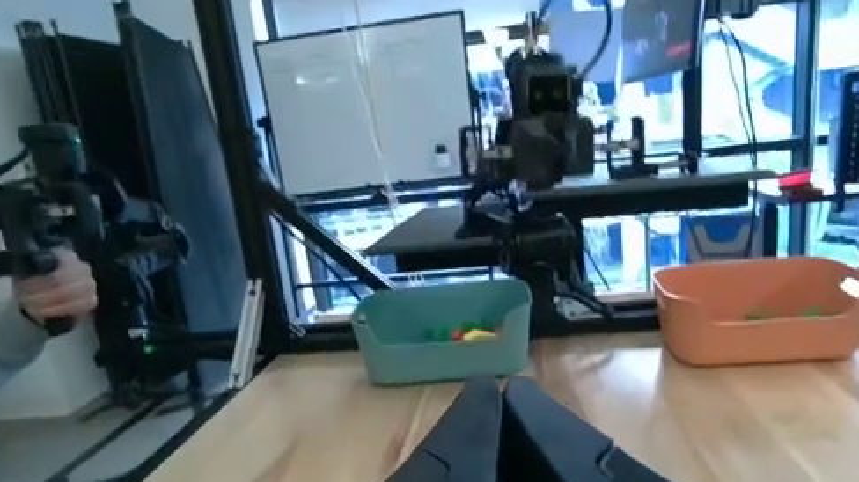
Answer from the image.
Input: Going from the orange tray at (787, 322) to the teal tray at (400, 317), what are the camera-frame left/right, up/down and forward/back distances?
Output: 39.4 cm to the left, then 0.0 cm up, then 16.9 cm forward
Input: In the robot's view, is the teal tray at (400, 317) narrower than 8 cm? (Y/N)
Output: N
